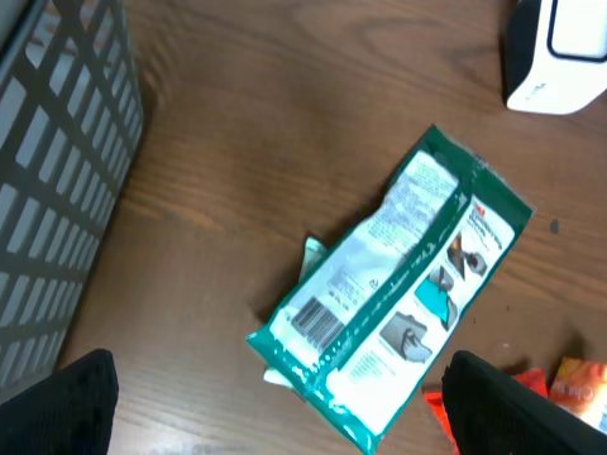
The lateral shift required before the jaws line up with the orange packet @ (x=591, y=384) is 26.9cm right.
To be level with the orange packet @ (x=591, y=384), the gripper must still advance 18.4cm.
